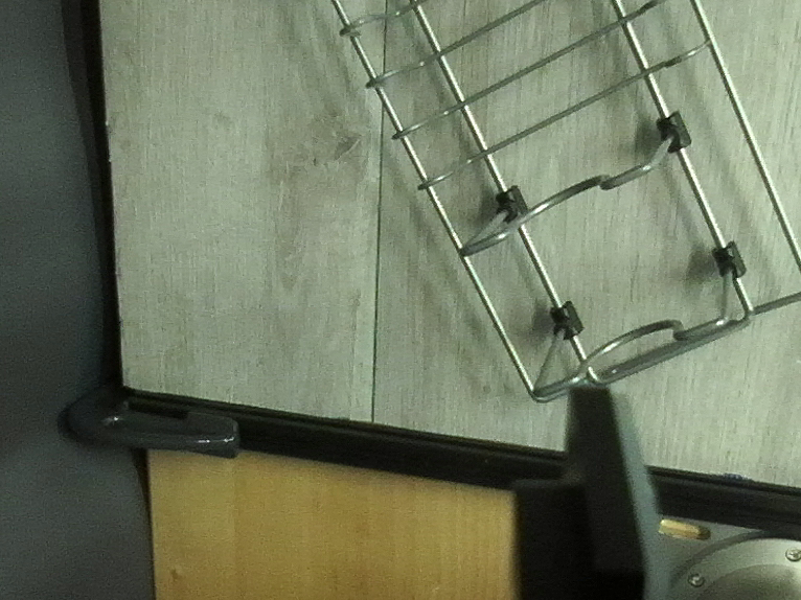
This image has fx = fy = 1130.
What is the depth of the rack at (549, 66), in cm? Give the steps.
Physical size ≈ 16.6 cm
Edge pixels: (401, 148), (706, 16)
Size in the image = √((706 − 401)² + (148 − 16)²) = 332 px
Distance = focal length × physical size / size in the image = 1130 × 16.6 / 332 = 56.5 cm
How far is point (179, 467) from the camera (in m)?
0.70
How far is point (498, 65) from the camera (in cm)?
56.7
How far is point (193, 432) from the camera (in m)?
0.65
